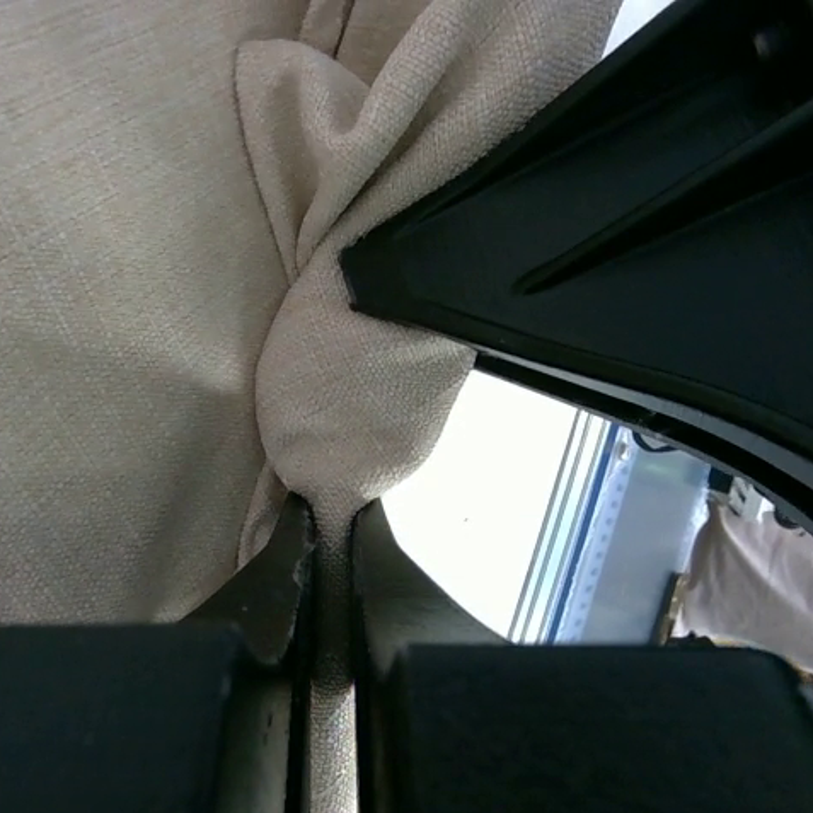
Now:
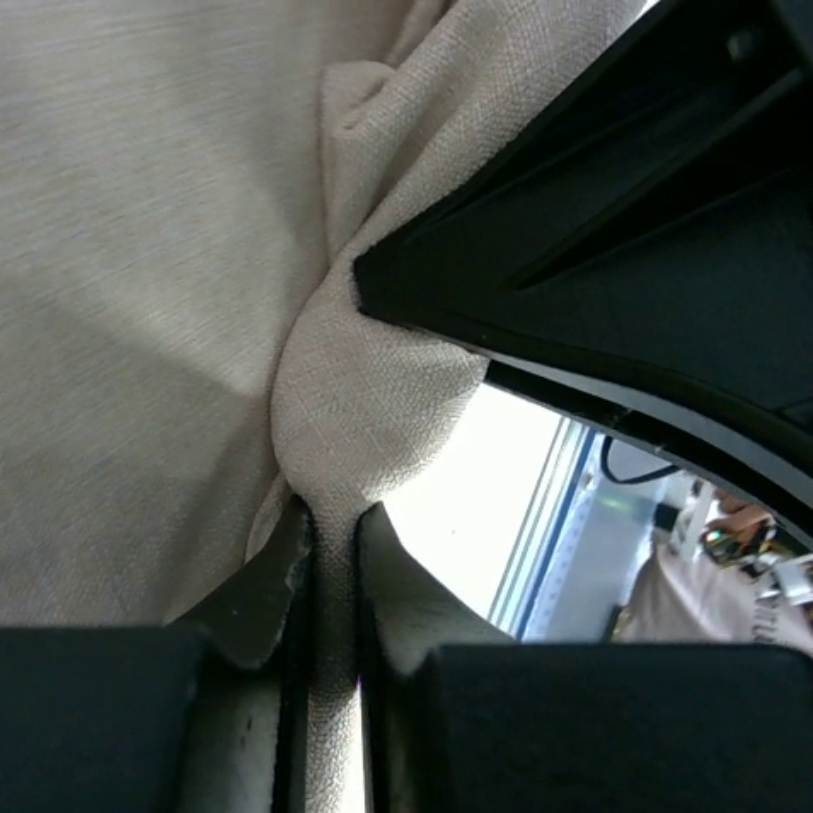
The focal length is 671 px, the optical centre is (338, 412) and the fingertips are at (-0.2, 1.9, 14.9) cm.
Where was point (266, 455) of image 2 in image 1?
[251, 454]
